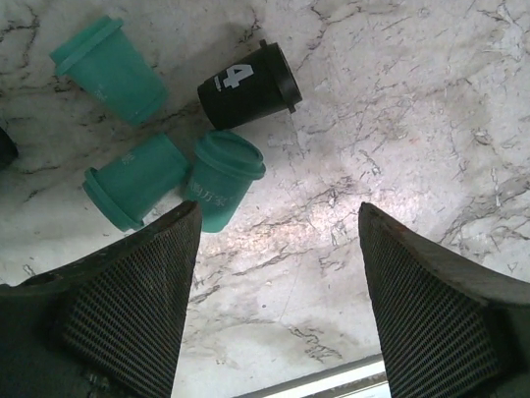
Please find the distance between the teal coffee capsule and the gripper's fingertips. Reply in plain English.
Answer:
Estimated at 3.3cm.
